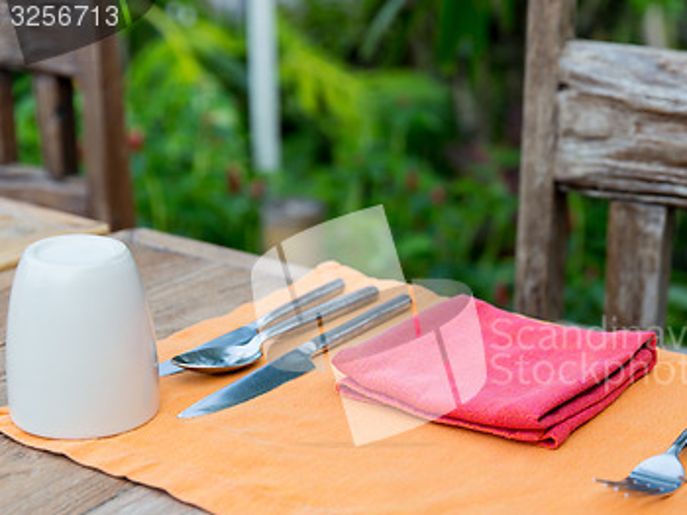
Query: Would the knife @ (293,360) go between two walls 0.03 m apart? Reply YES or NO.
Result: YES.
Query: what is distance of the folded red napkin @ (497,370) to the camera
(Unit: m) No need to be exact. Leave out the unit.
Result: 1.00
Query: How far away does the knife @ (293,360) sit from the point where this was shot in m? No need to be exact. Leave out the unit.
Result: 1.03
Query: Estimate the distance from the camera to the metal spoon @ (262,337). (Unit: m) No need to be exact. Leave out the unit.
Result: 1.06
